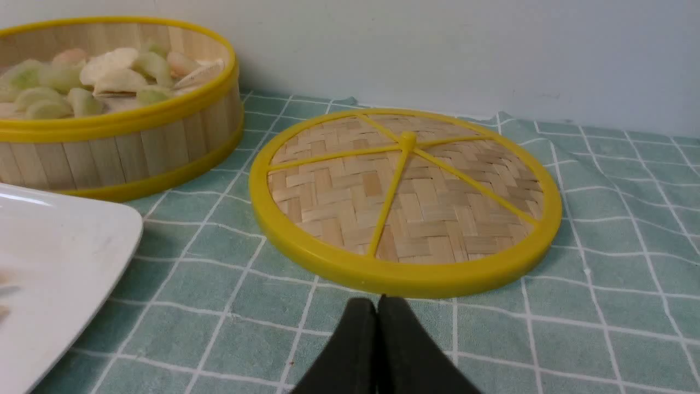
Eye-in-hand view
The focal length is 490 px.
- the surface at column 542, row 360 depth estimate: 91 mm
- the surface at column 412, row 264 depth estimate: 316 mm
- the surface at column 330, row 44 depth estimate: 544 mm
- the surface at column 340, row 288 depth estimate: 319 mm
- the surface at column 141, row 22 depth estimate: 542 mm
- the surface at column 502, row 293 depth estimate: 324 mm
